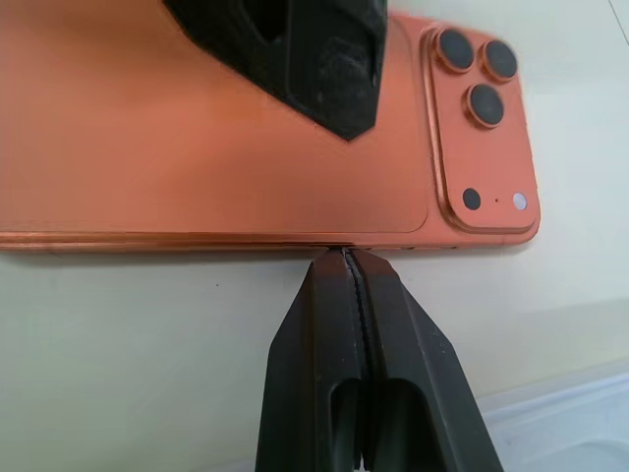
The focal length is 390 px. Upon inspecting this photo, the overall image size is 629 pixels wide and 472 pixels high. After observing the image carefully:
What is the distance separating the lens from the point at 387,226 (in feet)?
0.330

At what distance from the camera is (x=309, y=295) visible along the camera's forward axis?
7.0 centimetres

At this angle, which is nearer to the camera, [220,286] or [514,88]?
[220,286]

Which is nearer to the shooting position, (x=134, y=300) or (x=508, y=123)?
(x=134, y=300)

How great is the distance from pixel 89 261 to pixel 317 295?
2.19 inches

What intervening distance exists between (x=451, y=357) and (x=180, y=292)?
6.2cm

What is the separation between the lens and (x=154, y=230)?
0.267ft

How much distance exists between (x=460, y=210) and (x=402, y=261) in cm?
2.2

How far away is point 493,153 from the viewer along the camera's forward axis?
4.75 inches

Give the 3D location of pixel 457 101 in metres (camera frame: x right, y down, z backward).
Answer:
(0.046, -0.042, -0.120)

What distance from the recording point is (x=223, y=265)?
9.5cm

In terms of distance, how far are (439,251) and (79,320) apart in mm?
100

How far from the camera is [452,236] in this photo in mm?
112

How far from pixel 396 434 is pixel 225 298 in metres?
0.052

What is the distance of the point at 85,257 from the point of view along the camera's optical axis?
0.088m

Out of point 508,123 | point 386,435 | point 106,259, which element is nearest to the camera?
point 386,435

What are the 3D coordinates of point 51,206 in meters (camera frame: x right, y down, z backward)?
(-0.052, -0.006, -0.077)

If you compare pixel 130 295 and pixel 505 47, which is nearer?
pixel 130 295

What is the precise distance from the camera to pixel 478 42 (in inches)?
5.13

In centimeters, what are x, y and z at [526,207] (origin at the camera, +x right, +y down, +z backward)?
(7.0, -0.9, -12.4)

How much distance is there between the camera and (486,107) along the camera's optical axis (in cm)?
12.3

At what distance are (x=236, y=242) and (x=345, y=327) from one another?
34mm

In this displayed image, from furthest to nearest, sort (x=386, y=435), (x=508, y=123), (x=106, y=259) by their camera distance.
1. (x=508, y=123)
2. (x=106, y=259)
3. (x=386, y=435)
